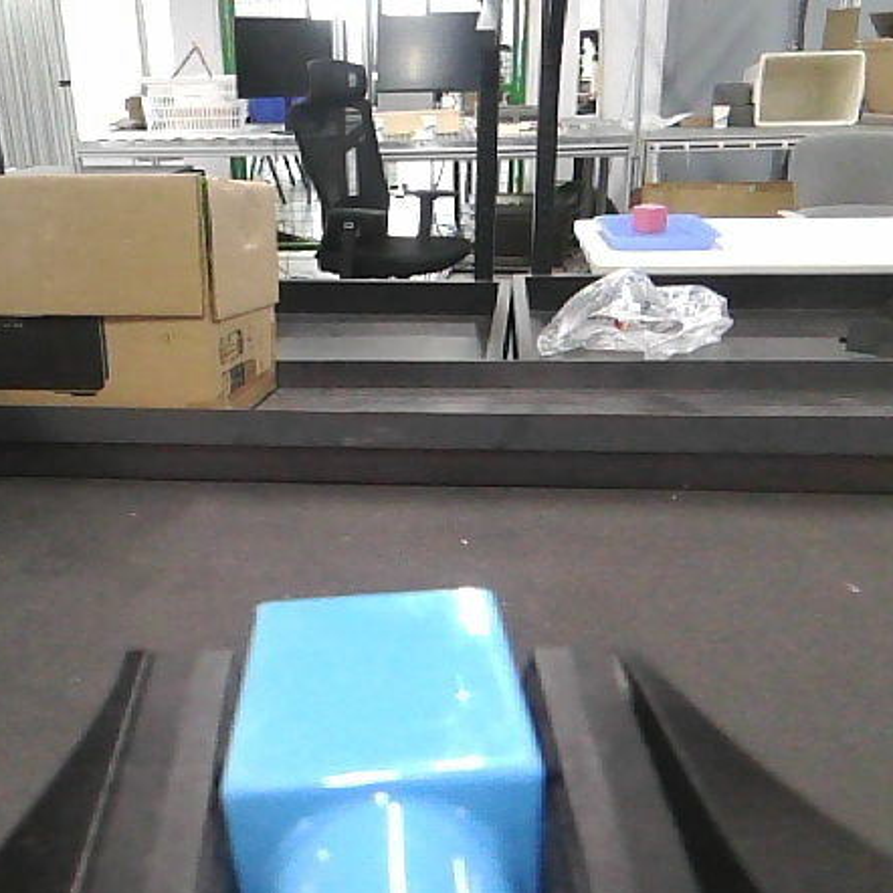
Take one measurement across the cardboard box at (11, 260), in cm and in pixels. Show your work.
Real size: about 21.6 cm
Edges: (11, 176), (11, 403)
Apparent size = 403 - 176 = 227 px
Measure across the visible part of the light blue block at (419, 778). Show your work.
Real size: about 2.8 cm
Edges: (223, 778), (542, 778)
Apparent size = 542 - 223 = 319 px
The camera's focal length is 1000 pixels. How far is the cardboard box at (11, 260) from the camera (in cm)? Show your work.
Distance = focal length * real size / apparent size = 1000 * 21.6 / 227 = 95.2 cm
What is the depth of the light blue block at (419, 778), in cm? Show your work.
Distance = focal length * real size / apparent size = 1000 * 2.8 / 319 = 8.8 cm
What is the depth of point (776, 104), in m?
3.534
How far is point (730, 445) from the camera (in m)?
0.892
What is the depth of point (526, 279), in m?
1.772
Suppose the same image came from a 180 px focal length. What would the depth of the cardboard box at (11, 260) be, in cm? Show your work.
Distance = focal length * real size / apparent size = 180 * 21.6 / 227 = 17.1 cm
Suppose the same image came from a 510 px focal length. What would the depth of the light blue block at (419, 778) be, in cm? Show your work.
Distance = focal length * real size / apparent size = 510 * 2.8 / 319 = 4.5 cm
